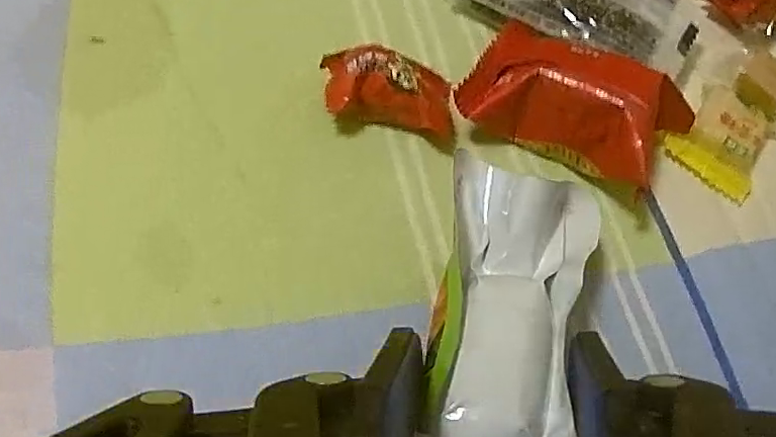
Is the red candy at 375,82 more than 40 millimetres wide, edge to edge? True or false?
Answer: false
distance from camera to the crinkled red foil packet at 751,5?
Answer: 285 millimetres
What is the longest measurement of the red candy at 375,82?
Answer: 37 millimetres
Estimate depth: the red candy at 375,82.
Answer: 214 millimetres
